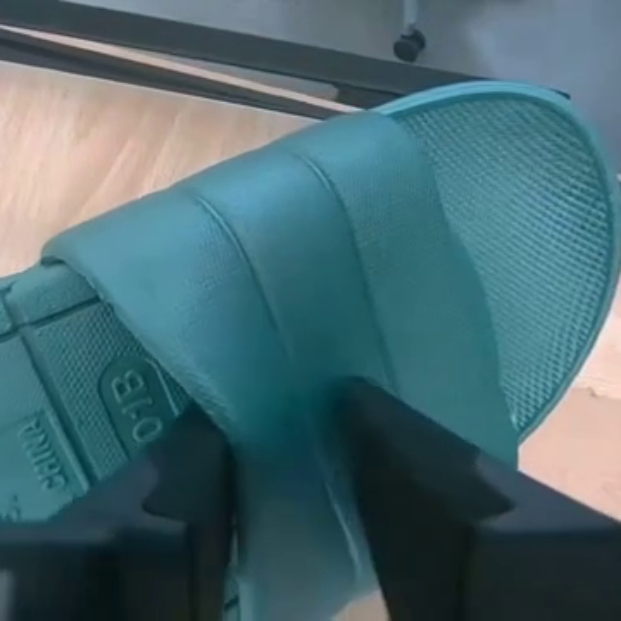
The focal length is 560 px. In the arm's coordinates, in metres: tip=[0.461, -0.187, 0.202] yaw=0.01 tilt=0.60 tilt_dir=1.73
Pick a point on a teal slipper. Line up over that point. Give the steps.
Teal slipper: at (302, 311)
Where the gripper would land: (305, 405)
Offset right in the picture ≈ -0.001 m
Offset up in the picture ≈ 0.014 m
Picture right, in the arm's axes = (cos(yaw), sin(yaw)) = (cos(0.01), sin(0.01)) = (1.000, 0.010)
Picture up, in the arm's axes = (-sin(yaw), cos(yaw)) = (-0.010, 1.000)
Move = offset right * picture right + offset up * picture up = -0.001 * (1.000, 0.010) + 0.014 * (-0.010, 1.000) = (-0.001, 0.014) m
Target = tip + move = (0.461, -0.187) + (-0.001, 0.014) = (0.460, -0.173) m
Distance to move = sqrt((-0.001)^2 + 0.014^2) = 0.014 m
Lined up already (within 0.02 m)? 0.014 < 0.02, so yes
